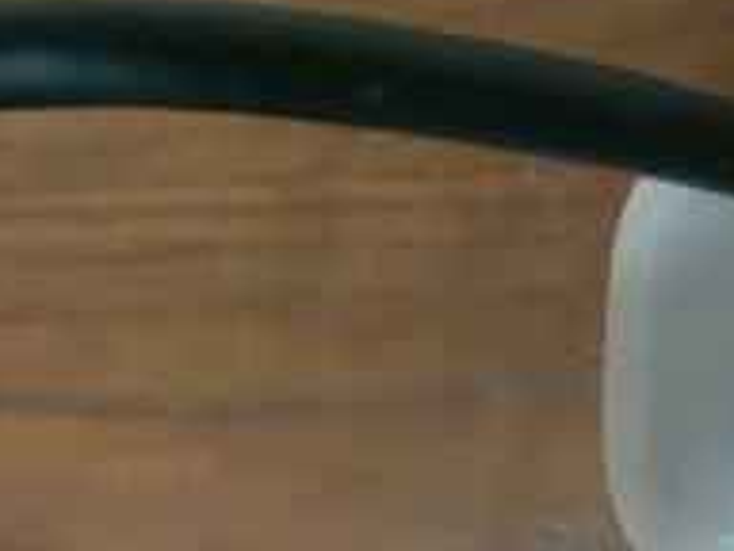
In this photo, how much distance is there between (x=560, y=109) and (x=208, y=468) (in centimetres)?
17.2

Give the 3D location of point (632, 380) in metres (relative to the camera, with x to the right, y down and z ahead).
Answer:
(0.027, 0.011, 0.123)

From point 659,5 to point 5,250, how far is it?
0.441ft

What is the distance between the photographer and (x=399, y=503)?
0.201 m

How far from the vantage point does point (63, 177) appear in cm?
24.5

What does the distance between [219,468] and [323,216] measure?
0.153ft

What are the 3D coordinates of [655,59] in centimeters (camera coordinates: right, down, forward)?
(4.4, -3.3, 18.5)

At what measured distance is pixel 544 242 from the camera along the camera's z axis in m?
0.192

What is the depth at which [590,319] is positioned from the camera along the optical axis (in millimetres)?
187

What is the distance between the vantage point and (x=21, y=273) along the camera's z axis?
0.814 ft

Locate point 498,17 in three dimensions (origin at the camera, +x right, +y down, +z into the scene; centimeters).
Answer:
(2.2, -4.2, 20.0)

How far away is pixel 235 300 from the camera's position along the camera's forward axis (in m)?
0.222

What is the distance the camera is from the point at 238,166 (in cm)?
22.4

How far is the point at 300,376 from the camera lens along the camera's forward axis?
0.213 meters

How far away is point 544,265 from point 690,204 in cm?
7.0

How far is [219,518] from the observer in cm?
21.9
